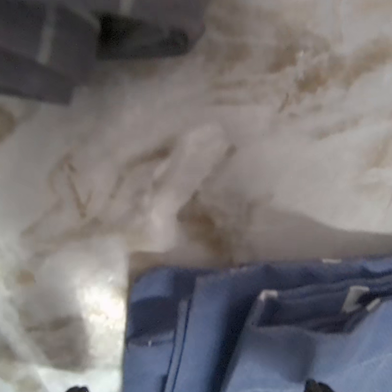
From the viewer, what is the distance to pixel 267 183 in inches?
3.80

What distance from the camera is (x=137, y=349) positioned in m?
0.098

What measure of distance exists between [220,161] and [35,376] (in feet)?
0.268

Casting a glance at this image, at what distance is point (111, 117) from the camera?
0.260 feet

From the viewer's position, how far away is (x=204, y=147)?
0.288ft

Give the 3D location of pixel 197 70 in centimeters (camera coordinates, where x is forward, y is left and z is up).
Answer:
(8.1, 0.0, 2.9)

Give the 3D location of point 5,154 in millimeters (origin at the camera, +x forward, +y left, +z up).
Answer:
(76, 44, 9)

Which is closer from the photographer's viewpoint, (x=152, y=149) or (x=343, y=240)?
(x=152, y=149)

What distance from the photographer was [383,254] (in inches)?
4.63

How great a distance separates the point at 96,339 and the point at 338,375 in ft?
0.270

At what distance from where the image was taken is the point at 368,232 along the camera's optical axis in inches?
4.48

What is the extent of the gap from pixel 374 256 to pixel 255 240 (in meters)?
0.048

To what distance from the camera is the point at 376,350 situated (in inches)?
4.43

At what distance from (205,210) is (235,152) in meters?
0.018

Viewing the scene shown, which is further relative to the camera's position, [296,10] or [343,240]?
[343,240]

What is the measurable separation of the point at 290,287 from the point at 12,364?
8.7 centimetres

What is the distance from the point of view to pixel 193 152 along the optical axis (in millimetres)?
87

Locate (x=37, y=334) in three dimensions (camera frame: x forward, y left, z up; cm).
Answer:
(9.3, 4.6, -3.8)

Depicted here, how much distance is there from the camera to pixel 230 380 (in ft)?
0.329
